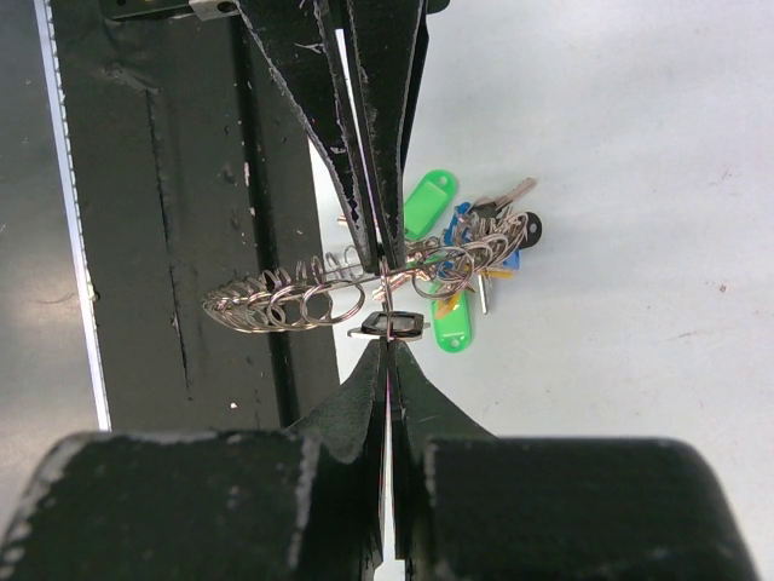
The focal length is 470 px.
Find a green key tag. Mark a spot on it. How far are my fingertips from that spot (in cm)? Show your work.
Where the fingertips would meet: pixel (388, 347), depth: about 14.9 cm
Green key tag: pixel (423, 208), depth: about 29.9 cm
Forward = object depth - fingertip depth = 29.9 - 14.9 = 15.0 cm
Right of the fingertips: about 2.1 cm
Down from the fingertips: about -7.0 cm
Distance = sqrt(forward^2 + right^2 + down^2) = sqrt(15.0^2 + 2.1^2 + (-7.0)^2) = 16.7 cm
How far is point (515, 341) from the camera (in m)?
0.304
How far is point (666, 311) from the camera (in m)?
0.296
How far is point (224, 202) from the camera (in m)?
0.310
